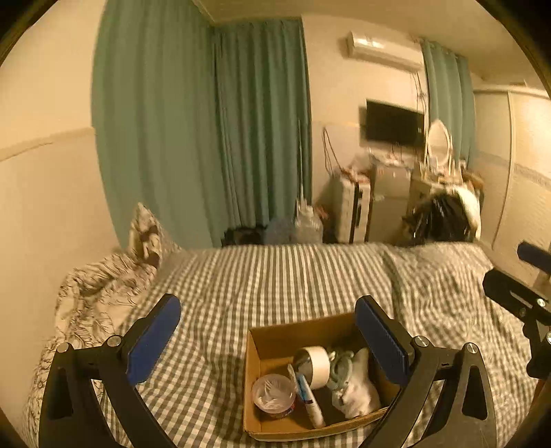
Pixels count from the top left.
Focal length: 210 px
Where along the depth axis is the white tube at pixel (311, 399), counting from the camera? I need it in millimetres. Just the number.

243

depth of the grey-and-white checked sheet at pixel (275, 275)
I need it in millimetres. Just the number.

554

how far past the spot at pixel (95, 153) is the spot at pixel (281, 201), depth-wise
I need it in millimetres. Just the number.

1742

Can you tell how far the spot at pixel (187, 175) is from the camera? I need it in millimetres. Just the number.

1304

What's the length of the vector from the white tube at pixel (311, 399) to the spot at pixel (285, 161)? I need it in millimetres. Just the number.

2102

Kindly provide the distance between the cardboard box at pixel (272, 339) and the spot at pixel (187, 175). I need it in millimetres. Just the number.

1254

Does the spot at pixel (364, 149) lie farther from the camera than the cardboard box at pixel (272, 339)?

Yes.

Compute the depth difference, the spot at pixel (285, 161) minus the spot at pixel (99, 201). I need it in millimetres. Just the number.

1537

